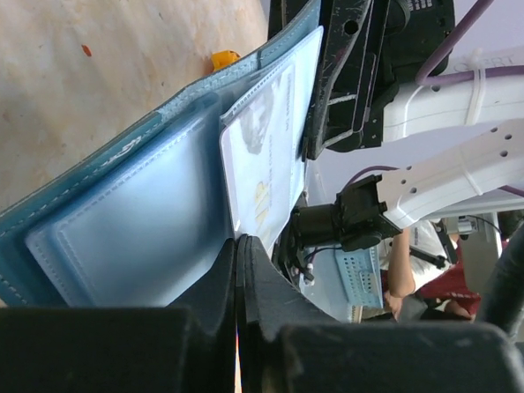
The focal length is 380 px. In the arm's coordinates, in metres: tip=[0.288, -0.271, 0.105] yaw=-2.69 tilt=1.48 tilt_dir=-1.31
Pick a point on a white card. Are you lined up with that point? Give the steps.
White card: pixel (264, 120)
Where the gripper would land if lowered straight down: (70, 272)
Error right in the picture ≈ -0.022 m, ignoring height (the point only appears right of the landing spot because of the viewpoint)
Error up in the picture ≈ 0.040 m
Picture right, in the arm's axes = (cos(yaw), sin(yaw)) = (cos(-2.69), sin(-2.69)) = (-0.900, -0.436)
Picture up, in the arm's axes = (-sin(yaw), cos(yaw)) = (0.436, -0.900)
Move = error right × picture right + error up × picture up = -0.022 × (-0.900, -0.436) + 0.040 × (0.436, -0.900) = (0.037, -0.026) m
Goal = tip + move = (0.288, -0.271) + (0.037, -0.026) = (0.325, -0.297) m
Length of the move = √(0.037² + (-0.026)²) = 0.045 m
Lined up (within 0.02 m)? 0.045 ≥ 0.02, so no
